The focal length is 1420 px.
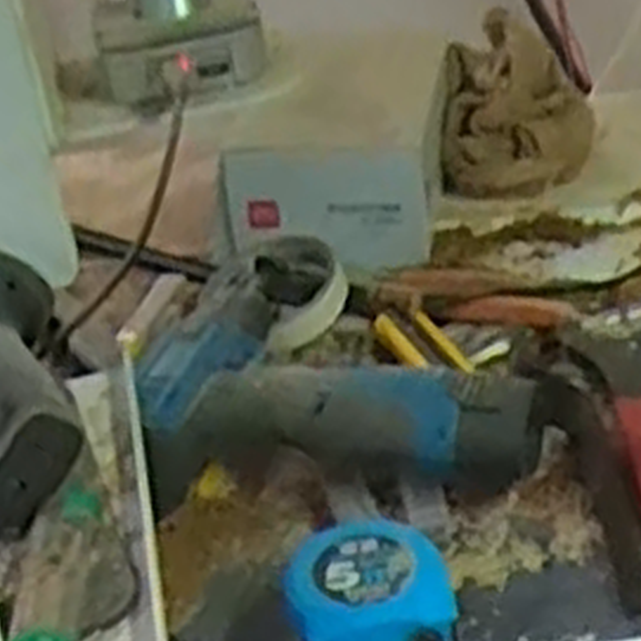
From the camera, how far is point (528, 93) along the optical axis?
35.15 inches

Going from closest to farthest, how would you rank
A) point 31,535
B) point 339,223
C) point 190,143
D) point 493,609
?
point 31,535
point 493,609
point 339,223
point 190,143

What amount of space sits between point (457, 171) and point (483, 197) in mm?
24

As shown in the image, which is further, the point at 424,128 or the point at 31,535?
the point at 424,128

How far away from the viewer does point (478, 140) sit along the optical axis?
0.902 metres

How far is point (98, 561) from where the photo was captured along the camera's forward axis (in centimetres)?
50.2

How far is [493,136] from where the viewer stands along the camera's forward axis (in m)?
0.901

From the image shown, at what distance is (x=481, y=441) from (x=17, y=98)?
288mm

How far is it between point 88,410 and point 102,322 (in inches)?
8.64

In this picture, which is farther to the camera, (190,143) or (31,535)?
(190,143)

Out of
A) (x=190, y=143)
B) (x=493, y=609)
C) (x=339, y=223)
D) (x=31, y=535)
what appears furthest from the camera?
(x=190, y=143)

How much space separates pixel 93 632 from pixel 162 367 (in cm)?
21.3

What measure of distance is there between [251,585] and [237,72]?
9.15 inches

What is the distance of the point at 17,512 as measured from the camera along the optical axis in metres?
0.529

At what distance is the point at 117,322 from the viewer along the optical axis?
0.826 meters

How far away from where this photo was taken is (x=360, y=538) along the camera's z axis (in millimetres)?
581

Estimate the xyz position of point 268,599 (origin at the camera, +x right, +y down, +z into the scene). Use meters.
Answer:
(-0.022, 0.119, 0.611)

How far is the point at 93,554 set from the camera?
503 millimetres

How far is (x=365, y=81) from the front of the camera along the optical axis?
34.46 inches

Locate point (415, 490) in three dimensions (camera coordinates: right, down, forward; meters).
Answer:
(0.044, 0.078, 0.653)

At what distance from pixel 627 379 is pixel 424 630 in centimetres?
21.9

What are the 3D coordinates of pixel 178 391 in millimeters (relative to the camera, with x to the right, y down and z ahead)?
(-64, 32, 649)
